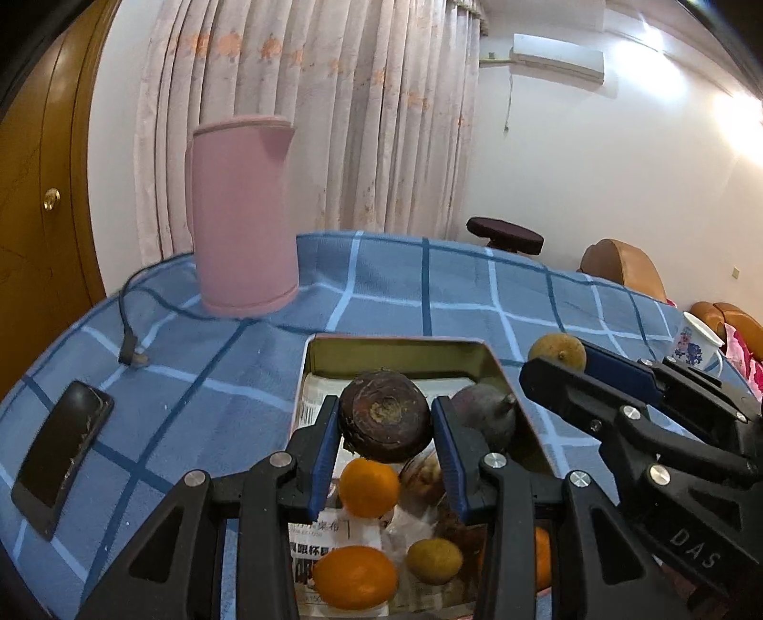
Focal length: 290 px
x, y, z in millimeters of the pink kettle relative to the camera (x right, y down, z forward)? -> (-148, -117, 262)
